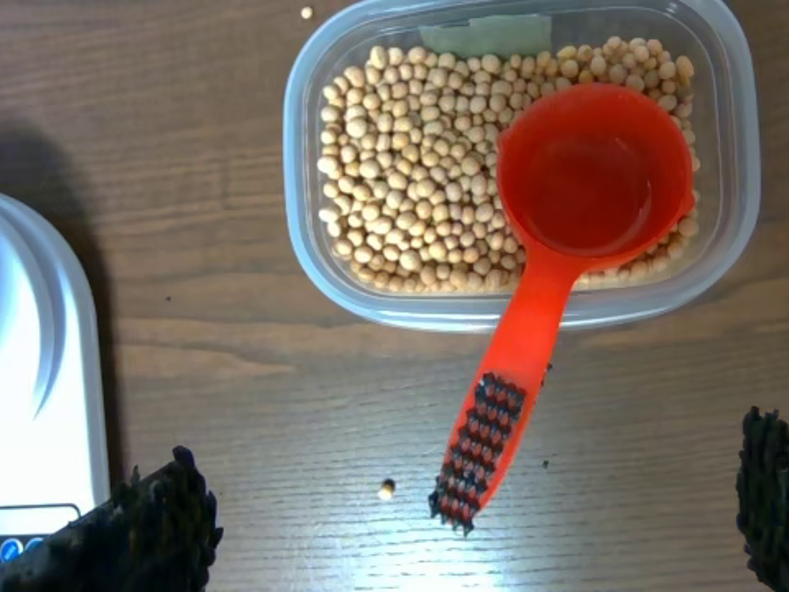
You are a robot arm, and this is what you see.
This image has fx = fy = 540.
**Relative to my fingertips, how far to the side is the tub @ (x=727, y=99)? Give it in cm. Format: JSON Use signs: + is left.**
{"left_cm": -9.0}

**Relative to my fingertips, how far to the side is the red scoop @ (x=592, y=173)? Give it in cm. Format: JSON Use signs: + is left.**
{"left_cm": -4.9}

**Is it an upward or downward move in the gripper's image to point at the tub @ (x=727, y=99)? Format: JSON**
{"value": "up"}

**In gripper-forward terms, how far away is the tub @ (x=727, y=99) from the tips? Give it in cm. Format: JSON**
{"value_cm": 11.6}

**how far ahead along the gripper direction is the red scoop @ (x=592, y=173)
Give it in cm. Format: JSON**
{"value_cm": 12.0}

